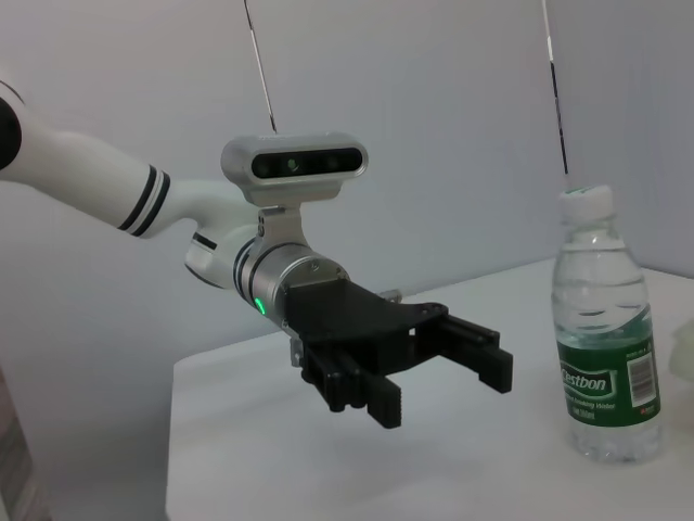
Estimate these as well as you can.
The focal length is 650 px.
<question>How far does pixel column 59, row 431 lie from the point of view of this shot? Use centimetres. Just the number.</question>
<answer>87</answer>
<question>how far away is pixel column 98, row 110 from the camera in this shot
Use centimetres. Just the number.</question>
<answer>81</answer>
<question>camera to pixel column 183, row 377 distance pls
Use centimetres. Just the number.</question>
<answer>79</answer>
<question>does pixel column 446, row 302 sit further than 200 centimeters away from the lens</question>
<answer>no</answer>
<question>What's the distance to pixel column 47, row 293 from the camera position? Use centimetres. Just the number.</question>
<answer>83</answer>
